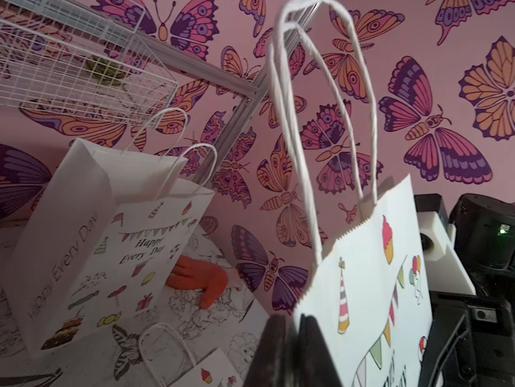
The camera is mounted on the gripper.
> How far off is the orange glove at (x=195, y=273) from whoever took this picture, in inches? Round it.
30 in.
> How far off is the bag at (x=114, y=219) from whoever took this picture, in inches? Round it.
16 in.
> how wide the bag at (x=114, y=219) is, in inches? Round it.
9 in.
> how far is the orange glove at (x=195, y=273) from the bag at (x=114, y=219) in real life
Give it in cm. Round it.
40 cm.
